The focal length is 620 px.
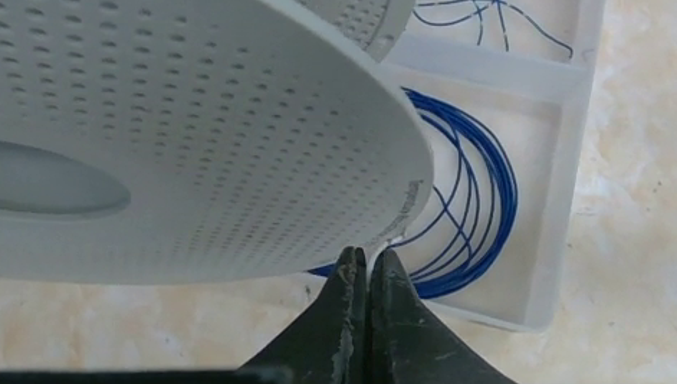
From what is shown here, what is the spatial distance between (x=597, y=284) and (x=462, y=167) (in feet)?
0.346

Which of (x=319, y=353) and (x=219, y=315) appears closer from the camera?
(x=319, y=353)

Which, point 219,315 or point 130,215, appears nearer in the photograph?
point 130,215

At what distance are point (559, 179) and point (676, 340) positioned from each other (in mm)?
114

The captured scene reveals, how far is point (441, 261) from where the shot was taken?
36.7 cm

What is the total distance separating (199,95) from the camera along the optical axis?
0.330 ft

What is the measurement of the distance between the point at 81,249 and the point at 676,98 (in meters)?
0.358

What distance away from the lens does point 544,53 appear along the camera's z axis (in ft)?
1.280

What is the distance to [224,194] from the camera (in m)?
0.139

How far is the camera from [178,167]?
0.415 feet

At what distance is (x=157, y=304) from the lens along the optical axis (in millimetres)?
381

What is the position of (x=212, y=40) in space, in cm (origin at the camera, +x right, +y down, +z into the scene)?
(-1.7, -2.1, 8.7)

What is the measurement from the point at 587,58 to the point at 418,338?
0.347m

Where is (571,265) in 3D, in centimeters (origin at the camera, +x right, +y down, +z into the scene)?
(13.9, 4.4, 36.4)

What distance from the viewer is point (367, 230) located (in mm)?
161

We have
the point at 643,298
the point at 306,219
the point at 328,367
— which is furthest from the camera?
the point at 643,298

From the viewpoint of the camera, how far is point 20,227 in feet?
0.546

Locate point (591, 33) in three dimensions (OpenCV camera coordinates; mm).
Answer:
(164, -102, 391)

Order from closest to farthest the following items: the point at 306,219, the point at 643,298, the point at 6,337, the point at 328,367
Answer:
the point at 328,367 → the point at 306,219 → the point at 643,298 → the point at 6,337

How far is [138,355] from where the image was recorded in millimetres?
375

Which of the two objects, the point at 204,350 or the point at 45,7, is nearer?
the point at 45,7

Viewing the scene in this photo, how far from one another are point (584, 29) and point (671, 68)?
0.061 meters

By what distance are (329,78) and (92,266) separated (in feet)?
0.431
